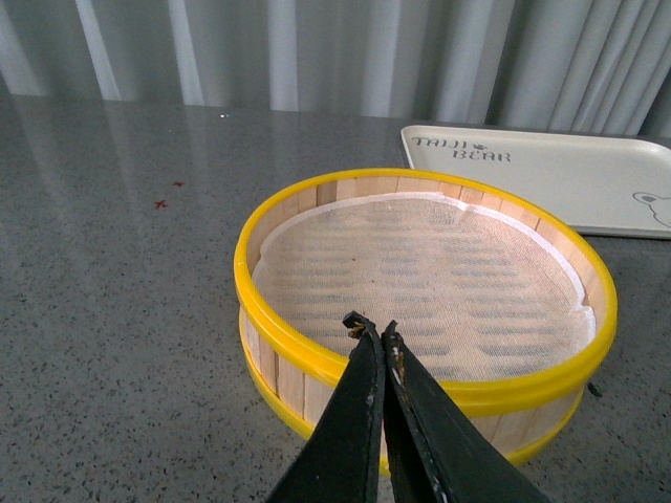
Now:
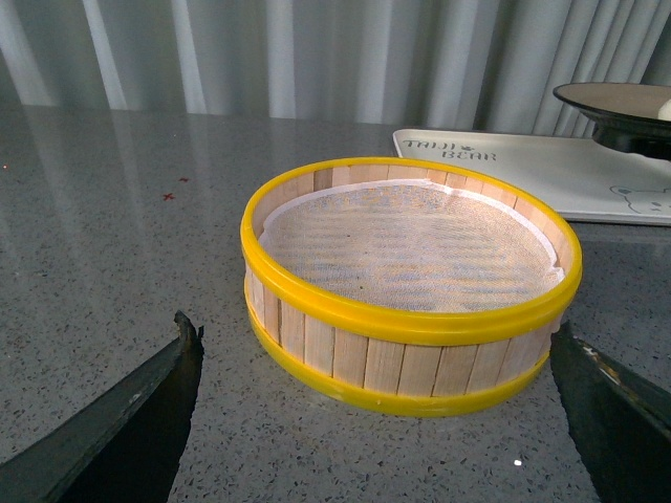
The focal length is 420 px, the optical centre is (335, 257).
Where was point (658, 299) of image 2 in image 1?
out of view
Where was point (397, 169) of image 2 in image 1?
[407, 181]
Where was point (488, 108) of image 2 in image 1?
[501, 100]
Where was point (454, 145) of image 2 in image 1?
[466, 143]
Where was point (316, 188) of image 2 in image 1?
[318, 202]
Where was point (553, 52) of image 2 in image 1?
[573, 43]
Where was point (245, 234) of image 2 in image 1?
[239, 270]
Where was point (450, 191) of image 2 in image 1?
[464, 207]
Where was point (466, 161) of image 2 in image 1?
[478, 163]
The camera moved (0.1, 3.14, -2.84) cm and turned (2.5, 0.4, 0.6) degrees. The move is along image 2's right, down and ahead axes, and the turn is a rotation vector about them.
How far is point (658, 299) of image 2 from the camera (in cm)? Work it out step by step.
Match in image 1: out of view, so can't triangulate
Estimated depth ≈ 33.4 cm
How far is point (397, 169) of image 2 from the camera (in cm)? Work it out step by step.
Match in image 1: (407, 181)
Lens distortion: small
Corrected for the turn = (407, 181) rotated by (-2.5, -0.4, -0.6) degrees = (403, 199)
Shift in y = 199 - 169 = 30 px
Pixels from centre = 199 - 257 = -58 px
Depth = (focal length × move down - pixels from centre × move ahead) / shift = (420 × 3.14 - (-58) × (-2.84)) / 30 = (1318.8 - 164.72) / 30 = 1154.08 / 30 = 38.5 cm
